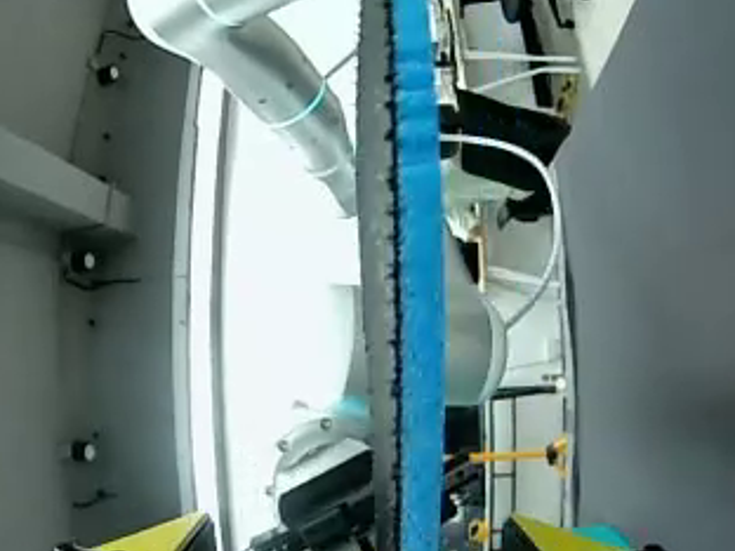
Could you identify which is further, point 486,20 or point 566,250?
point 486,20

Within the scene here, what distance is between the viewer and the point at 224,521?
317.9 cm

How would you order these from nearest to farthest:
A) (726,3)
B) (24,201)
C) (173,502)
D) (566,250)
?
(726,3)
(566,250)
(24,201)
(173,502)

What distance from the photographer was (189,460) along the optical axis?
9.404 ft

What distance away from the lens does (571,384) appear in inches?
35.68

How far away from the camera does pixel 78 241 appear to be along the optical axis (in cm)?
299.8

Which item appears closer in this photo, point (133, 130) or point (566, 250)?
point (566, 250)

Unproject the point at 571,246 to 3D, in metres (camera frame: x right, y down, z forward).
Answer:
(0.390, -0.063, 0.900)

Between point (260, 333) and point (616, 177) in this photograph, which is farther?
point (260, 333)

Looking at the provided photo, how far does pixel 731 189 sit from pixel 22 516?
324.4 cm

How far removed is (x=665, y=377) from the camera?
1.662ft

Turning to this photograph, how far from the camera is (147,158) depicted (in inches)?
131.26

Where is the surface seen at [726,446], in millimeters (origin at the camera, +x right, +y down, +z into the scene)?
(340, 148, 358)

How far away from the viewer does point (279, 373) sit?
3304mm

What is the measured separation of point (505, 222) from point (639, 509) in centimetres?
235.1

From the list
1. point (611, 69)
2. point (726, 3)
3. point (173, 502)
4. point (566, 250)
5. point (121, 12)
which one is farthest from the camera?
point (121, 12)

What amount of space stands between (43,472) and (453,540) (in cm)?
253.0

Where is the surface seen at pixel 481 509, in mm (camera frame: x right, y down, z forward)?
(668, 1333, 2583)

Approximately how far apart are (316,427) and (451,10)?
3362mm

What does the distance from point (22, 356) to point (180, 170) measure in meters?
1.661

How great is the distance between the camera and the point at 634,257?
0.602 meters

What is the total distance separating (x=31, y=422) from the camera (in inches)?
93.27

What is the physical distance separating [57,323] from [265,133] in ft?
6.650
